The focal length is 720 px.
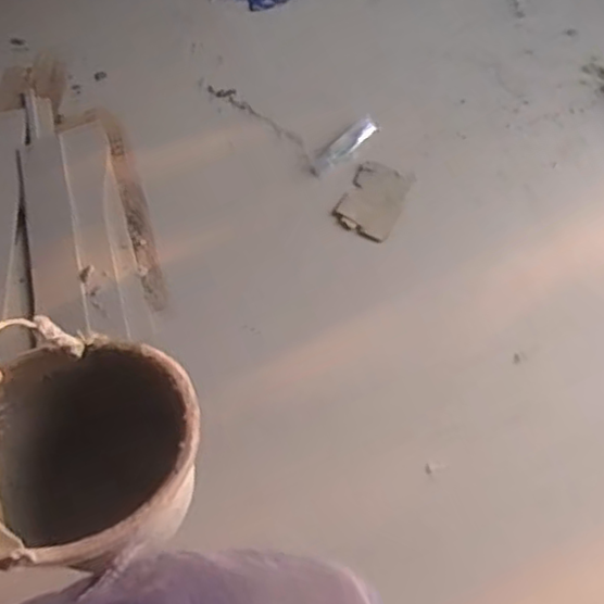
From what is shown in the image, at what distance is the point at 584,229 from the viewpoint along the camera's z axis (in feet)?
5.013

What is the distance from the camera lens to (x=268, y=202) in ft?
5.325

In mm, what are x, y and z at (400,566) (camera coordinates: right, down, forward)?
(172, 441, 1291)

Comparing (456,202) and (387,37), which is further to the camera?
(387,37)

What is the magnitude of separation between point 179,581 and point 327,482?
711 millimetres

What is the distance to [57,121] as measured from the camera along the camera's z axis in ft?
5.856

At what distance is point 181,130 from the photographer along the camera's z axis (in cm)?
174.3

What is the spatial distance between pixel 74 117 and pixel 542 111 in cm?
113.9

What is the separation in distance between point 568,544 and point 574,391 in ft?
0.882

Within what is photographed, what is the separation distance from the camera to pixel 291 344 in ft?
4.912

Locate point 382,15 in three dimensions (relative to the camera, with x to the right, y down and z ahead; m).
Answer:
(0.215, -0.768, 1.840)

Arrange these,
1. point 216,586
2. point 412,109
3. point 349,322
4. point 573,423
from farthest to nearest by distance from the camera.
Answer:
point 412,109 > point 349,322 > point 573,423 > point 216,586

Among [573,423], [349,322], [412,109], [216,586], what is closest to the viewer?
[216,586]

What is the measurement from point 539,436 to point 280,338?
53.5 centimetres

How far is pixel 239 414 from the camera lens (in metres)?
1.425

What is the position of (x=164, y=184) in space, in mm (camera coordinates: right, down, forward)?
(-307, -273, 1652)

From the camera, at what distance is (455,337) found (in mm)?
1434

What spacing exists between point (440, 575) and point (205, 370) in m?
0.571

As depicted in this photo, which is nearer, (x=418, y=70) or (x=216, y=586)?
(x=216, y=586)

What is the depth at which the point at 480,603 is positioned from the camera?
124.4cm

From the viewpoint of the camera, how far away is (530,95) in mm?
1679

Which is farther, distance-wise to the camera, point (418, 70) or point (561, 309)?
point (418, 70)

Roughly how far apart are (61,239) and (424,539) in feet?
3.227
